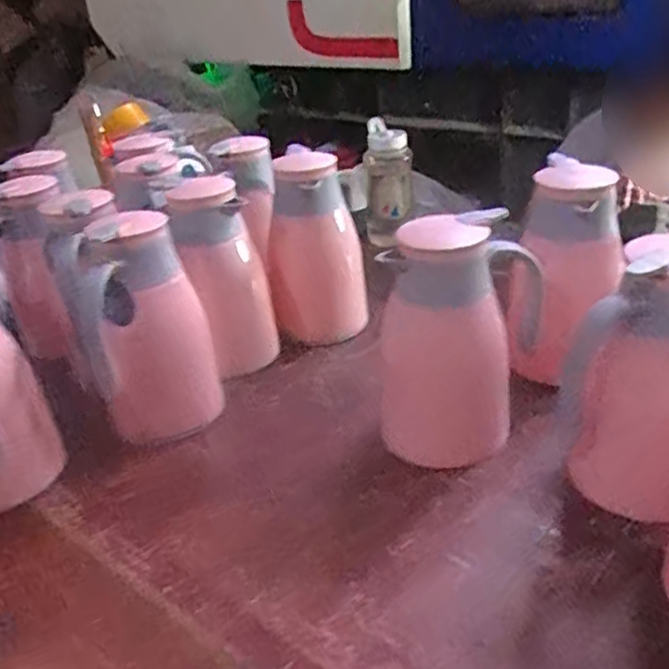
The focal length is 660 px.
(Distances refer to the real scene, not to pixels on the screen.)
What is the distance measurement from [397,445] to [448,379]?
0.090 metres

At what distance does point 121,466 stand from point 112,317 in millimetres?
174

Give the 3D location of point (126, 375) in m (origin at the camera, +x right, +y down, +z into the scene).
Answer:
(-0.239, 0.047, 0.761)

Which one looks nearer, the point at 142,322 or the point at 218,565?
the point at 218,565

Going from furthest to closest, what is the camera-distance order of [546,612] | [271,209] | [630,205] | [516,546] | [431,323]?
[630,205] → [271,209] → [431,323] → [516,546] → [546,612]

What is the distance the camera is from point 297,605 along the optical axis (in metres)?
0.567

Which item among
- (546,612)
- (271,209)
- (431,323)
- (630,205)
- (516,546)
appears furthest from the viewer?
(630,205)

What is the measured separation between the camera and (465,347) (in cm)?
67.5

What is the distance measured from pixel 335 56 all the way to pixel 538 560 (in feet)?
7.562

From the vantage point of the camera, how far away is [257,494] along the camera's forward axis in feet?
2.294

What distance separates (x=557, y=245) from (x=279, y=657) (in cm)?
53.7

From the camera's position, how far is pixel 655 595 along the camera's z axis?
0.550 metres

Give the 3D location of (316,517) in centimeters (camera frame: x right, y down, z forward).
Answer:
(-1.8, 18.2, 66.1)

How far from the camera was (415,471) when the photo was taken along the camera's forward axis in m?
0.694

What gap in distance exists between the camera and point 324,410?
2.681ft

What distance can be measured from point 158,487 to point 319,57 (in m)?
2.193

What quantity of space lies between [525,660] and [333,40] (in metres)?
2.288

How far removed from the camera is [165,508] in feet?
2.252

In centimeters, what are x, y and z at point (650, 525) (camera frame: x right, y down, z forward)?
(28.8, 17.5, 60.4)

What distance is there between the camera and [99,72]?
8.083 feet

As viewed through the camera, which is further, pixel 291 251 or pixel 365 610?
pixel 291 251

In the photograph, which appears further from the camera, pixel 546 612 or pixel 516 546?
pixel 516 546

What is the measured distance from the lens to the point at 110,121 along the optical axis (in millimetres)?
1269
